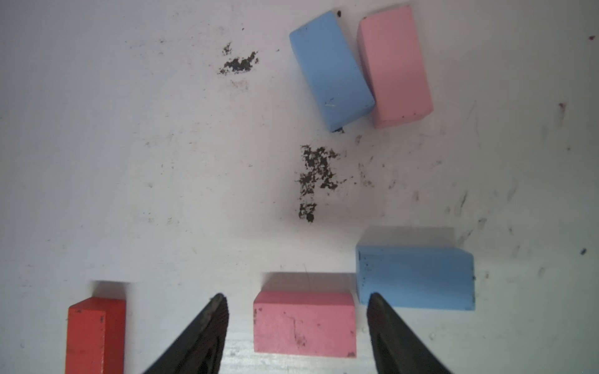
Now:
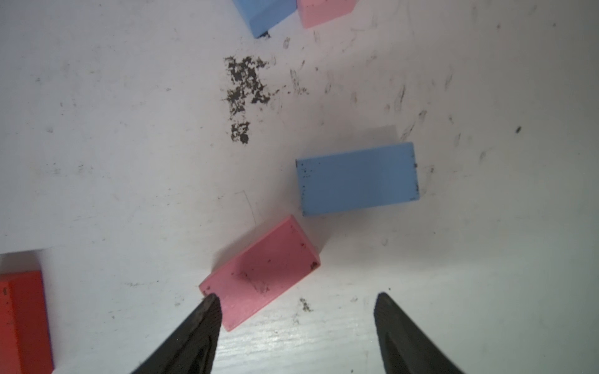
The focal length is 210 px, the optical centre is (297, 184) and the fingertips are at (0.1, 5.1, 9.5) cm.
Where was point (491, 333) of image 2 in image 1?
out of view
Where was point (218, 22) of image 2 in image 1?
[300, 115]
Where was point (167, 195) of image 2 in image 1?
[236, 256]
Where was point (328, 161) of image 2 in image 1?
[389, 259]
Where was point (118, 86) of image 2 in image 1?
[209, 157]
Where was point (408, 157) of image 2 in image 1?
[467, 269]
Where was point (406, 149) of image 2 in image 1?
[466, 261]
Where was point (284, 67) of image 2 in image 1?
[353, 160]
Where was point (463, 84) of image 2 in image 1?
[526, 199]
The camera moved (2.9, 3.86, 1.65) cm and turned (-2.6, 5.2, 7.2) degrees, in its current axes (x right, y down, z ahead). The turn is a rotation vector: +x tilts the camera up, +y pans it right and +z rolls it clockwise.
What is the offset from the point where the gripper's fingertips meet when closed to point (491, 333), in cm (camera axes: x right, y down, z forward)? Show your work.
In image 1: out of view, so can't triangulate
Estimated depth ≈ 12.1 cm
Right of the camera ≈ 11.2 cm
Down from the camera ≈ 8.0 cm
From the fingertips = (right, down, depth) - fingertips = (11.2, 8.0, 12.1) - (0.1, 5.1, 9.5) = (11.1, 2.9, 2.6) cm
Would the fingertips close on that exact spot? no
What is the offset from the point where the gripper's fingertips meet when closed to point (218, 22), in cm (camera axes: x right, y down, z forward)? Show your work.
In image 1: (300, 115)
Lens distortion: small
Without the rotation = (300, 115) rotated by (2.6, -5.2, -7.2) degrees = (271, 105)
Parallax in y = 105 - 22 = 83 px
Pixels from centre = 105 - 184 = -79 px
Depth = (focal length · move down - pixels from centre · move ahead) / parallax = (210 · 3.86 - (-79) · 1.65) / 83 = (810.6 - (-130.35)) / 83 = 940.95 / 83 = 11.3 cm
Right of the camera ≈ -4.3 cm
Down from the camera ≈ -8.2 cm
From the fingertips = (right, down, depth) - fingertips = (-4.3, -8.2, 11.3) - (0.1, 5.1, 9.5) = (-4.4, -13.3, 1.8) cm
Would the fingertips close on that exact spot? no
